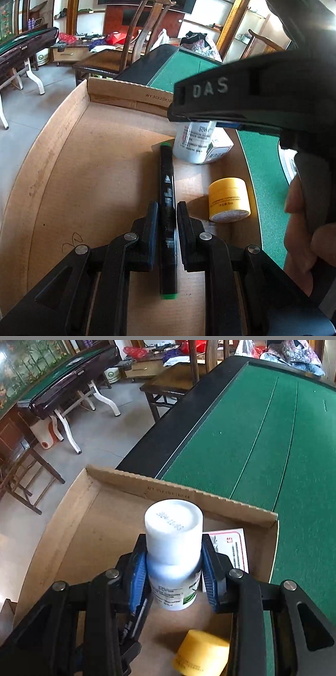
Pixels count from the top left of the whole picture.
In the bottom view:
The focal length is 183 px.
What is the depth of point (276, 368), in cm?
32.6
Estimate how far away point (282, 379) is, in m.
0.30
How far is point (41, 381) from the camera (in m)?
1.23
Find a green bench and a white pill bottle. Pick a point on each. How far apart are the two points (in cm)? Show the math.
Green bench: at (309, 456), depth: about 18.9 cm
White pill bottle: at (174, 554), depth: about 8.7 cm
Offset across the image: about 19.5 cm
Depth offset = 18.9 - 8.7 = 10.2 cm
Straight-line distance = sqrt(offset across the image^2 + depth offset^2) = sqrt(19.5^2 + 10.2^2) = 22.0 cm
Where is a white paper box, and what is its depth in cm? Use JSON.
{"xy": [231, 550], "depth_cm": 12.1}
